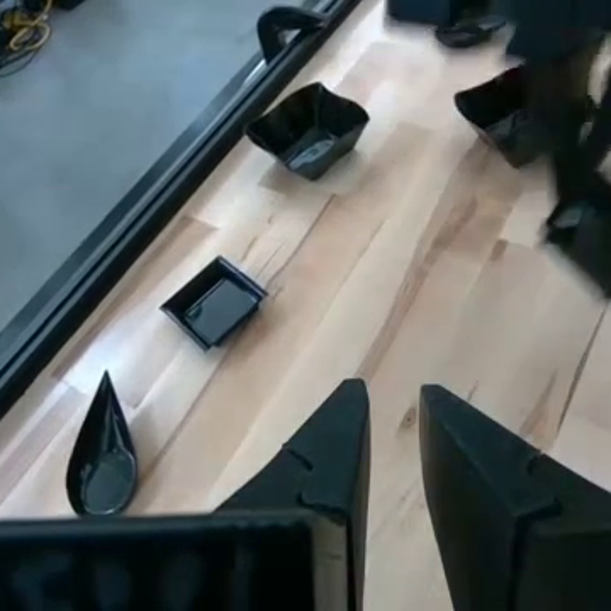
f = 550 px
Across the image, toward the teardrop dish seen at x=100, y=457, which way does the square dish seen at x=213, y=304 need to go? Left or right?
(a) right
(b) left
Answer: b
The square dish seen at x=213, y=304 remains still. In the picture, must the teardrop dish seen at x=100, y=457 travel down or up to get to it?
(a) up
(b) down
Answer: a
